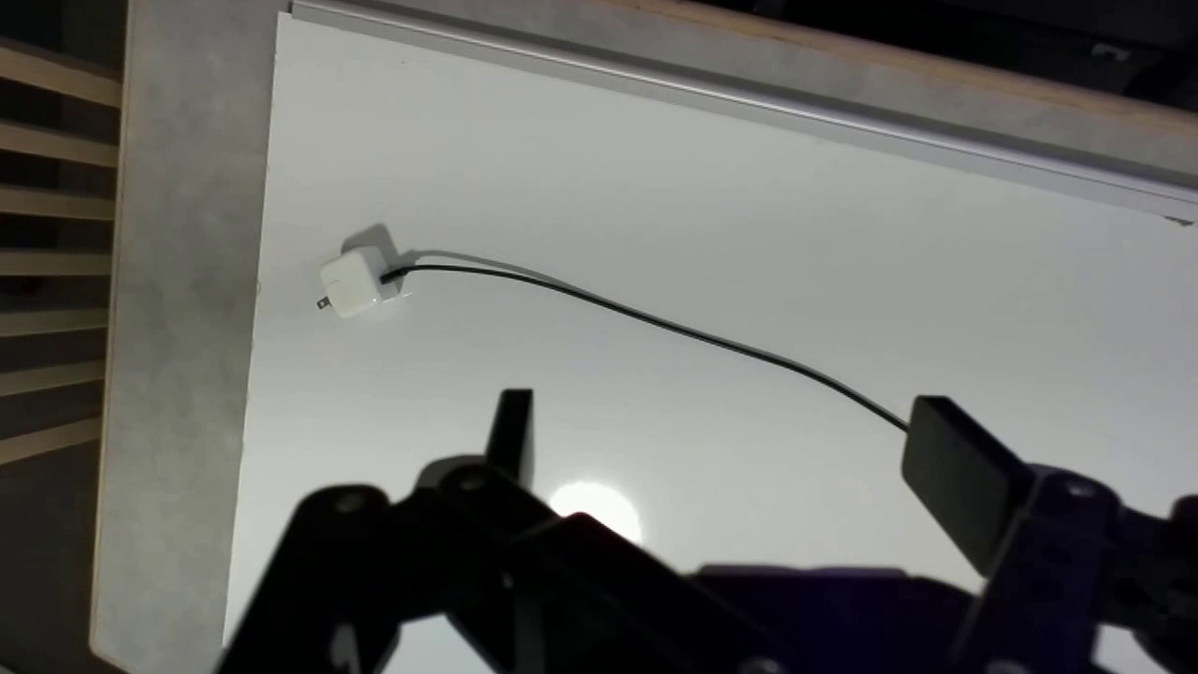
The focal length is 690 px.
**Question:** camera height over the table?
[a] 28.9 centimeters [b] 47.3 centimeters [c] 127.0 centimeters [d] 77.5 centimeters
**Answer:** b

